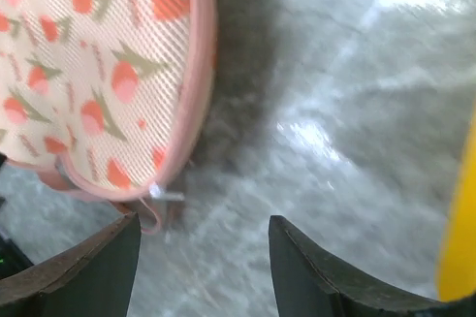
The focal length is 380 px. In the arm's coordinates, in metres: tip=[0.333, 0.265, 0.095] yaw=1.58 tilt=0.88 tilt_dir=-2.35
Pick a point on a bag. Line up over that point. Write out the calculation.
Bag: pixel (76, 50)
Spot straight below the gripper: (302, 177)
Offset right in the image ≈ -0.138 m
Offset up in the image ≈ 0.066 m
Image right, in the arm's axes = (cos(yaw), sin(yaw)) = (cos(1.58), sin(1.58)) = (-0.009, 1.000)
Image up, in the arm's axes = (-sin(yaw), cos(yaw)) = (-1.000, -0.009)
Move = offset right * image right + offset up * image up = -0.138 * (-0.009, 1.000) + 0.066 * (-1.000, -0.009) = (-0.065, -0.139) m
Goal = tip + move = (0.333, 0.265) + (-0.065, -0.139) = (0.268, 0.126) m
Length of the move = sqrt((-0.065)^2 + (-0.139)^2) = 0.153 m
Lined up already (within 0.02 m)? 0.153 >= 0.02, so no
